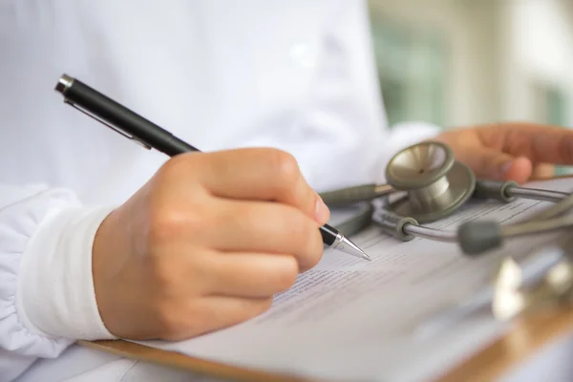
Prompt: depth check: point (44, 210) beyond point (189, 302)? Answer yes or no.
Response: yes

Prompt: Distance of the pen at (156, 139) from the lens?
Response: roughly 316 mm

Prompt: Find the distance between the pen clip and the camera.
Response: roughly 324 mm

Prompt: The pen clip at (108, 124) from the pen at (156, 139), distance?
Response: roughly 23 mm

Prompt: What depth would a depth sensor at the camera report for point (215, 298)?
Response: roughly 278 mm

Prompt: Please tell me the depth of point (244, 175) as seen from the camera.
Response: roughly 278 mm

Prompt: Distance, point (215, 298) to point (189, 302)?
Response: roughly 9 mm

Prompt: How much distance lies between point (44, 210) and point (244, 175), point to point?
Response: roughly 96 mm

